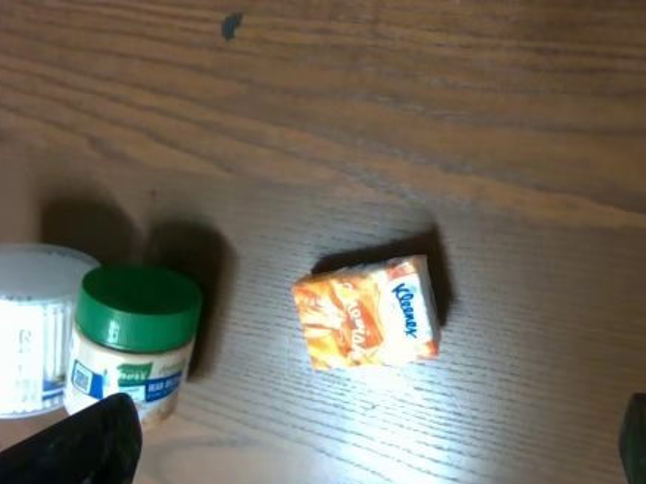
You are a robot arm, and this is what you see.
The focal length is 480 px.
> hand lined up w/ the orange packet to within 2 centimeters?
no
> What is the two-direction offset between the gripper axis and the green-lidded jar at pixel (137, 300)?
13.0 centimeters to the left and 5.6 centimeters down
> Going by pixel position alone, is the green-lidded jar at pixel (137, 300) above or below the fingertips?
above
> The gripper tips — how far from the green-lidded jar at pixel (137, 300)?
21.1 centimeters
